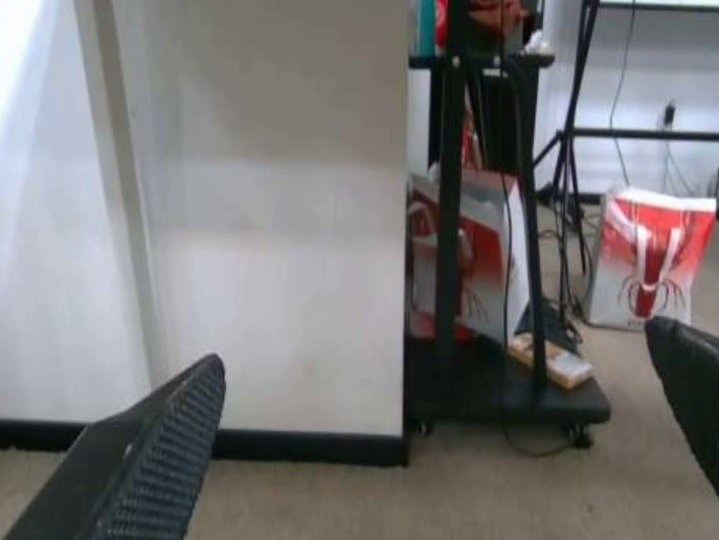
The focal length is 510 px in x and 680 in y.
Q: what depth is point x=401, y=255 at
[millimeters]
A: 867mm
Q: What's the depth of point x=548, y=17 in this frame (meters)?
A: 2.570m
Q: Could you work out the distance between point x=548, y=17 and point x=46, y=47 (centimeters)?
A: 236.5cm
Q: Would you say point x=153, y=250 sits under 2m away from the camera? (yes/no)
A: Yes
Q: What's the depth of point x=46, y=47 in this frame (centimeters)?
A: 83.6cm
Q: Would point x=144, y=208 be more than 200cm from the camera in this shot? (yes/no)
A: No
